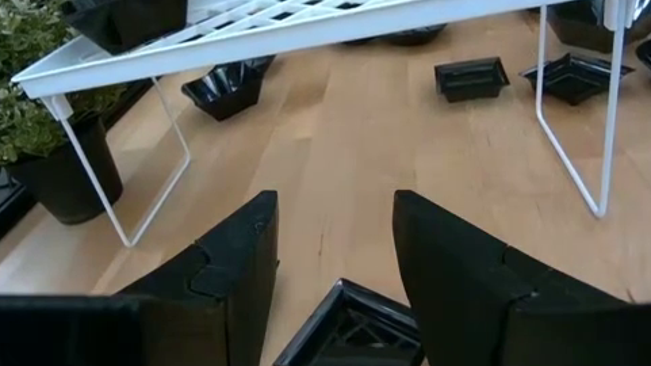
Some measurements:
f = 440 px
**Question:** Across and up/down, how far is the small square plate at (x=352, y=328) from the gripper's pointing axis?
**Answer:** right 2.0 cm, then down 12.0 cm

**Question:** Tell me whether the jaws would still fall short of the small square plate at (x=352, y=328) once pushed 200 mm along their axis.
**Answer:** no

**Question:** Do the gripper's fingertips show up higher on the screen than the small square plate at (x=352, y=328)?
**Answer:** yes

